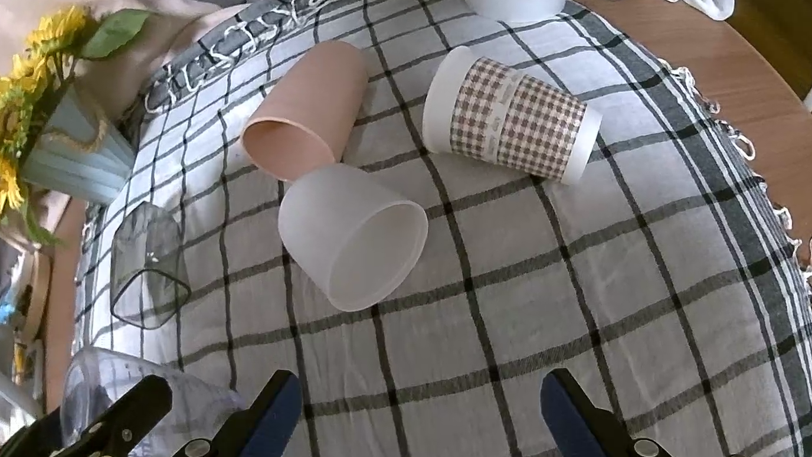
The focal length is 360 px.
Does the pink cup near (302,146) need to move down or up in the image so that it reaches the white cup near (351,231)? down
Based on the image, is the white cup near (351,231) less than 0.18 metres across? Yep.
Against the white cup near (351,231), is the pink cup near (302,146) nearer to or farther from the camera? Reply closer or farther. farther
I need the pink cup near (302,146) at the checked paper cup near (489,111). Do I move it left or right in the picture? right
The white cup near (351,231) is the goal: which vertical direction on screen gets the checked paper cup near (489,111) there? down
I need the checked paper cup near (489,111) at the white cup near (351,231). Do I move it left or right in the picture? left
